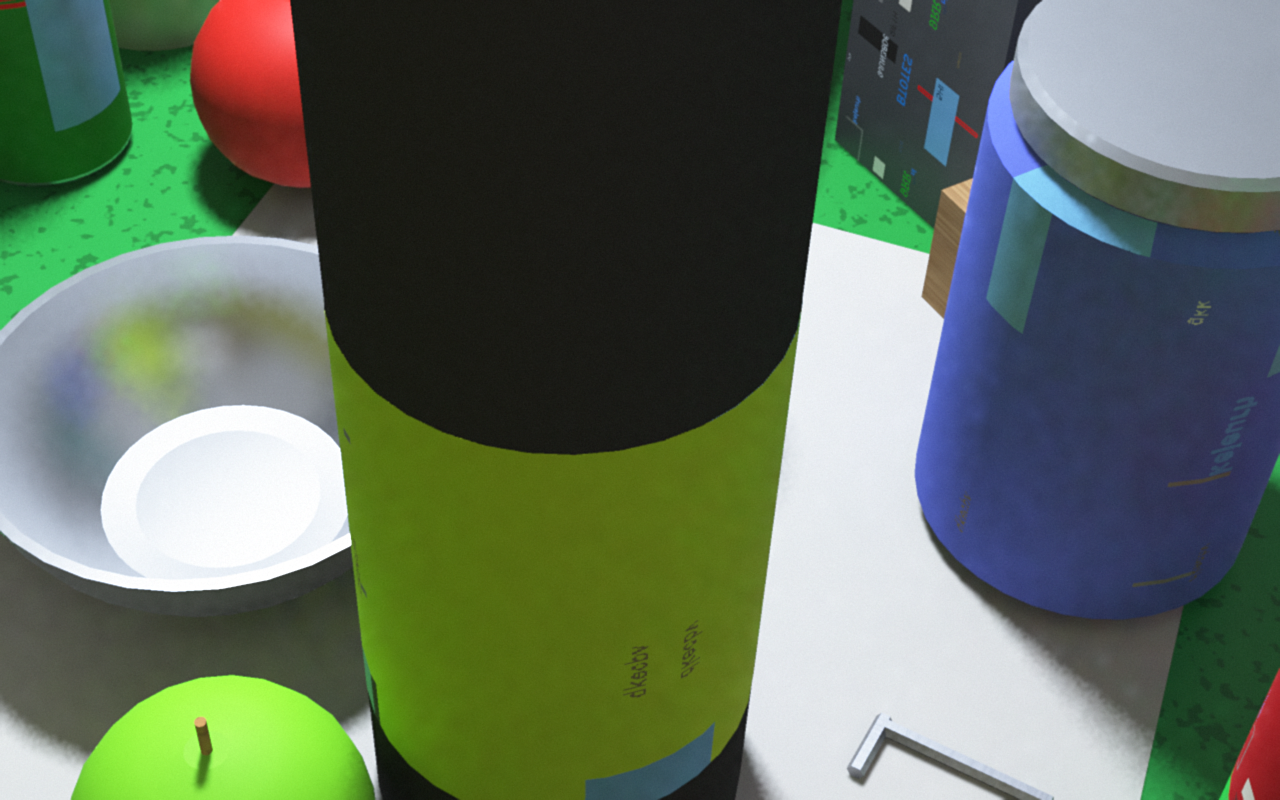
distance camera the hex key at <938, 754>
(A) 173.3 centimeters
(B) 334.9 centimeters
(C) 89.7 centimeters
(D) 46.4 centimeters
D

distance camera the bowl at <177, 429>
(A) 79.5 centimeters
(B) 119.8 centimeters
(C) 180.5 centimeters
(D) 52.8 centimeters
D

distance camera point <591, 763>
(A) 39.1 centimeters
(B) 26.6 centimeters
A

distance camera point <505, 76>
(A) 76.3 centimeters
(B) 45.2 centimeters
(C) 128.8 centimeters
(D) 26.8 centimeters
D

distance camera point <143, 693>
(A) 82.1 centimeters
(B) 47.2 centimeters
B

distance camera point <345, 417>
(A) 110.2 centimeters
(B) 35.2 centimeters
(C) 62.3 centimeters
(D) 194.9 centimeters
B

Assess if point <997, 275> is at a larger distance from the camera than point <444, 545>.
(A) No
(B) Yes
B

